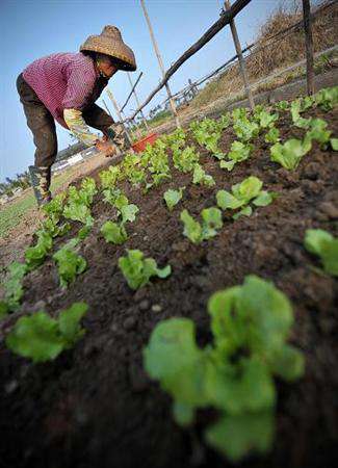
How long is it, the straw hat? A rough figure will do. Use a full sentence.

In the real world, the longest dimension of the straw hat is about 0.3 m.

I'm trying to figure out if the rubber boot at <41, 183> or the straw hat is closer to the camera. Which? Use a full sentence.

Measured from the camera, the closer of the rubber boot at <41, 183> and the straw hat is the straw hat.

